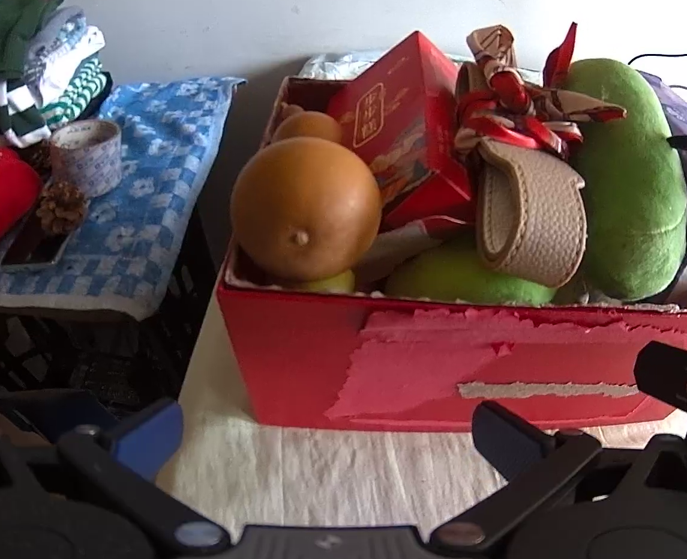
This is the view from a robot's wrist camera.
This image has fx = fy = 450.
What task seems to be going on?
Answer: Possibly picking items from a box
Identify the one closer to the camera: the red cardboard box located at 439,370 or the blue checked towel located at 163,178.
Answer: The red cardboard box
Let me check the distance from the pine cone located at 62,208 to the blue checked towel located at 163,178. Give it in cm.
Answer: 11.3 cm
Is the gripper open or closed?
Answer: Open
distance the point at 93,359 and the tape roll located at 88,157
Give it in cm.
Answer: 80.8 cm
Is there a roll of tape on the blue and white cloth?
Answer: Yes
